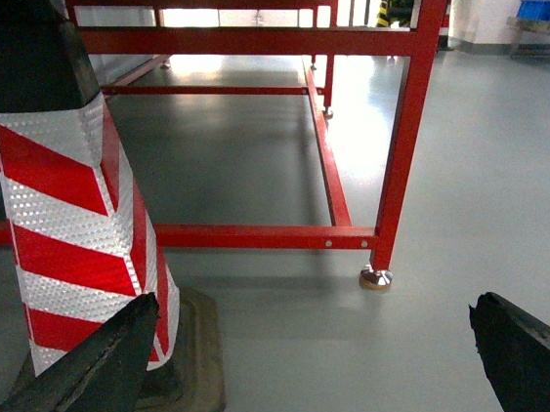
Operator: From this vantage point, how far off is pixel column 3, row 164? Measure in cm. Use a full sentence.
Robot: In camera coordinates, pixel column 3, row 164 has a depth of 46.1 cm.
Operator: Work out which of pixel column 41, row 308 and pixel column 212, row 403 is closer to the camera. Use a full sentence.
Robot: Comparing pixel column 41, row 308 and pixel column 212, row 403, the smaller distance from the camera belongs to pixel column 41, row 308.
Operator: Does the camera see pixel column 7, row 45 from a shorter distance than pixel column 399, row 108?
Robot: Yes.
